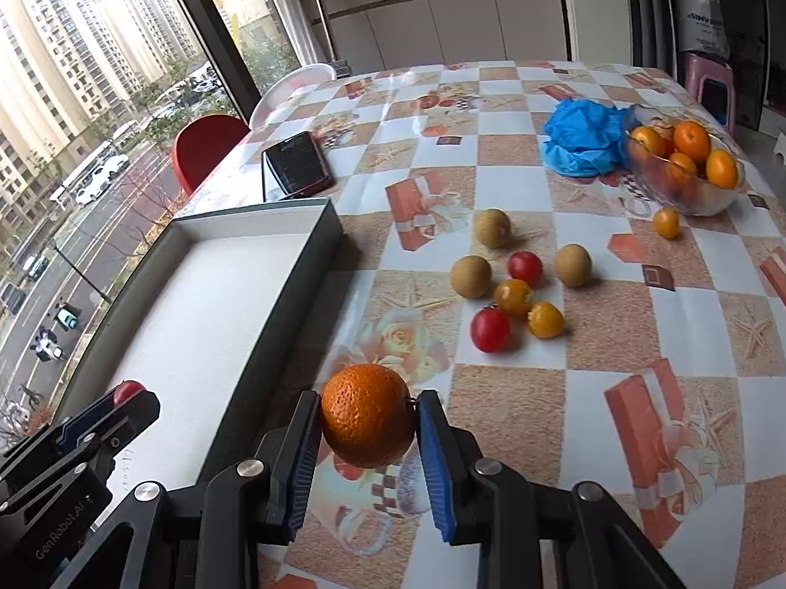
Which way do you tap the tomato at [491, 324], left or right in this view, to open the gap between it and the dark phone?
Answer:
right
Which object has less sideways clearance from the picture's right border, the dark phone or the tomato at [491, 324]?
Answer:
the tomato
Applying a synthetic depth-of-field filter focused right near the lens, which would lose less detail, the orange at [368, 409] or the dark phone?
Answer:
the orange
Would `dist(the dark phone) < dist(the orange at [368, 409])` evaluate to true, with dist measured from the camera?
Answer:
no
